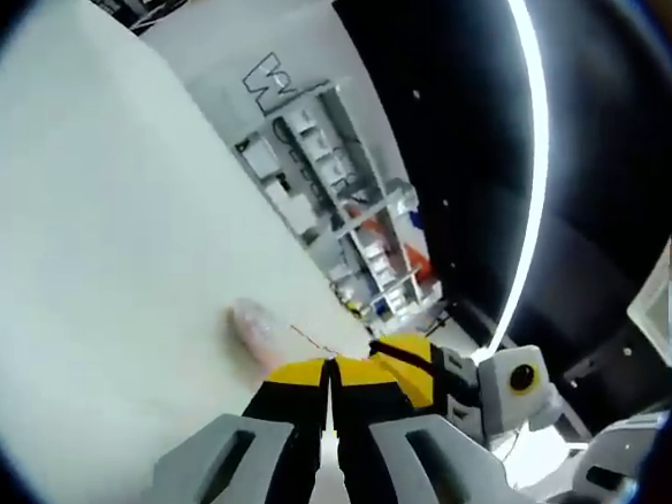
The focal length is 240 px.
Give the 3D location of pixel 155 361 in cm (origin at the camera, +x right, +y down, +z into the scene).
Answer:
(-8.6, 5.3, 8.6)

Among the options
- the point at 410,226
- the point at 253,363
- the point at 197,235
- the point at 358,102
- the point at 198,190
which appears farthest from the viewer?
the point at 410,226

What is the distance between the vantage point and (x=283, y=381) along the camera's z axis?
83mm

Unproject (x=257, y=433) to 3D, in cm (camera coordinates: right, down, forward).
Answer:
(-2.1, 5.0, 5.1)

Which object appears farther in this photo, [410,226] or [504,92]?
[410,226]

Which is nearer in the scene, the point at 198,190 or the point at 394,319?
the point at 198,190

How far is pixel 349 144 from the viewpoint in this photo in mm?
2801

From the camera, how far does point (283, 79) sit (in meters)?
2.217

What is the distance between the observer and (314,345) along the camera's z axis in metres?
0.356

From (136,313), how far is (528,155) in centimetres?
269.9

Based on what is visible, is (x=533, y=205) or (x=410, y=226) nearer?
(x=533, y=205)

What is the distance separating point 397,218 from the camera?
11.284ft

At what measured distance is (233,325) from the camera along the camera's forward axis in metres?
0.183

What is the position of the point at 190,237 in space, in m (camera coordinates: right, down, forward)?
(-0.137, -0.014, 0.203)

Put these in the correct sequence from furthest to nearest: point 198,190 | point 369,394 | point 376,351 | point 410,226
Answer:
point 410,226 > point 198,190 > point 376,351 > point 369,394

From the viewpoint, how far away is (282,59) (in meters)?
2.056

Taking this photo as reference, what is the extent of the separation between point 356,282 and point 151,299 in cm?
402.9

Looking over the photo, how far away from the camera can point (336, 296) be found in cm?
132.2

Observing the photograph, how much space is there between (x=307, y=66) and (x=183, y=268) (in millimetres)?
2982

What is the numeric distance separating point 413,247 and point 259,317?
15.050 feet

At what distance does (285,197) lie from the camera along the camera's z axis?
257.4 cm

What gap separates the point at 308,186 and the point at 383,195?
0.979m

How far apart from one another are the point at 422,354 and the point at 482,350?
5.721m
